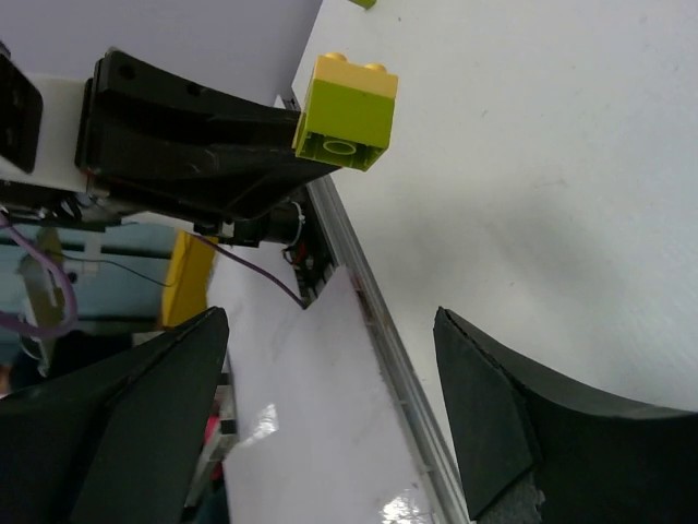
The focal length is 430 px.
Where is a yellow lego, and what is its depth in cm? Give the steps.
Position in the image: (345, 124)
Edges: (334, 164), (362, 65)
Size in the image = sqrt((362 - 334)**2 + (164 - 65)**2) = 103 px
True size ~ 3.9 cm
Distance from the camera = focal length * true size / size in the image = 430 * 3.9 / 103 = 16.3 cm
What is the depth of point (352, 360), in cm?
49.7
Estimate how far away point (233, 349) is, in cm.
92.6
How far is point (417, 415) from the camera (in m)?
0.396
